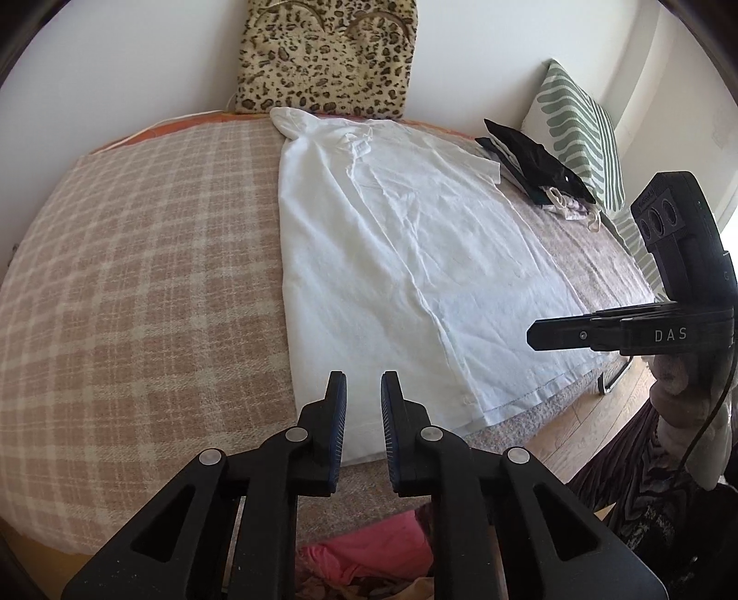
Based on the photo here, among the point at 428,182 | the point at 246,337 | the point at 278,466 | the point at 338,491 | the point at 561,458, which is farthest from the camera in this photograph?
the point at 561,458

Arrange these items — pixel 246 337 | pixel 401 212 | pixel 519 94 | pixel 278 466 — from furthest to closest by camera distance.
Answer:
pixel 519 94
pixel 401 212
pixel 246 337
pixel 278 466

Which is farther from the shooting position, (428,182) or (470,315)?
(428,182)

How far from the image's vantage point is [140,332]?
14.7 centimetres

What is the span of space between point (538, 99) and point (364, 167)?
833mm

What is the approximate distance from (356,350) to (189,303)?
4.70 inches

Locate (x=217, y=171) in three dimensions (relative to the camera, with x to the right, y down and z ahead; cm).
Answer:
(-17.2, -15.5, 27.2)

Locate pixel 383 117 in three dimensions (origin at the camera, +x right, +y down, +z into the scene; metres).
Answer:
(0.043, -0.407, 0.519)

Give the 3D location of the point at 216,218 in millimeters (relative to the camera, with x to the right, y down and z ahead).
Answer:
(-134, -79, 225)

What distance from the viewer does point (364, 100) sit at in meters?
0.479

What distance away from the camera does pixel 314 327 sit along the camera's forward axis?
17.7 centimetres

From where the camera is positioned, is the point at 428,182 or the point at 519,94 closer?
the point at 428,182

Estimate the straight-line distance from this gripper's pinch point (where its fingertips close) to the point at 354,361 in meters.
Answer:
0.039

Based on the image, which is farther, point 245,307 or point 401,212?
point 401,212

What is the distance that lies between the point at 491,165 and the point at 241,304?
435 millimetres

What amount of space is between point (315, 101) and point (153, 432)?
584 mm

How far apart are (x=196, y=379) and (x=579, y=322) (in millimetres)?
233

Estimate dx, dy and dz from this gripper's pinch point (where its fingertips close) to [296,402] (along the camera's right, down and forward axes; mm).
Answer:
(-37, 19, 16)

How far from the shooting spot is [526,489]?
49mm

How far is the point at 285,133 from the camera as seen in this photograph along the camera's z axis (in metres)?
0.342

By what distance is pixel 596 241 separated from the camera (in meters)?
0.443

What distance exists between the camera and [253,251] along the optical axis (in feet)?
0.690

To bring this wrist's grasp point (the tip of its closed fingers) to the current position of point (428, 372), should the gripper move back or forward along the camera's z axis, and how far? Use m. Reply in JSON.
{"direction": "forward", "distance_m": 0.044}

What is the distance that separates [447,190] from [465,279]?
163 millimetres

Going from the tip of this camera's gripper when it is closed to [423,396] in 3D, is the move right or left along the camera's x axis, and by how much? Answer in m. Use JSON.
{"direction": "right", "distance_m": 0.036}

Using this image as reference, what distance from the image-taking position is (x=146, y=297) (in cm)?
16.3

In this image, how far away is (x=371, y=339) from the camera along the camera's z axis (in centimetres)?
18.1
